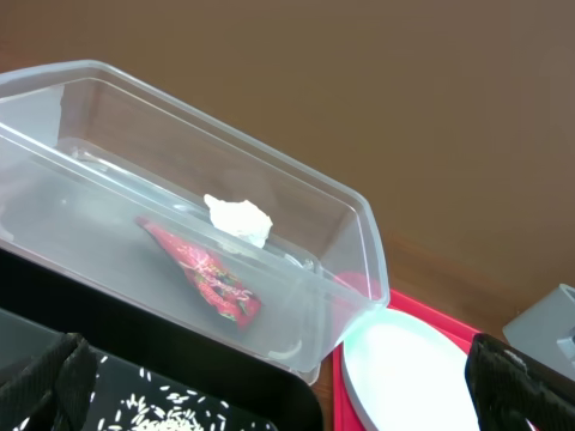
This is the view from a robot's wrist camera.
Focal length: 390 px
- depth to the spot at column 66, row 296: 9.4 in.
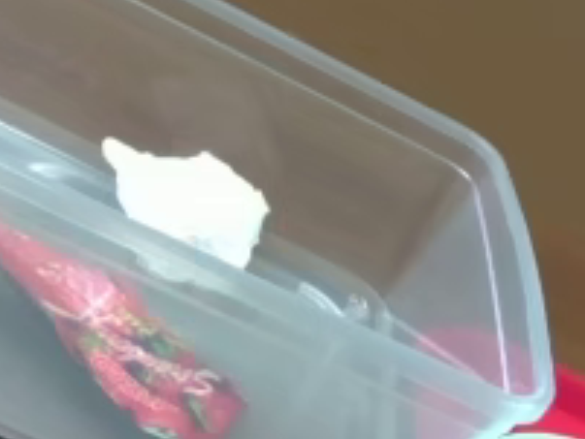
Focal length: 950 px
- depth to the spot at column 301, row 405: 10.8 in.
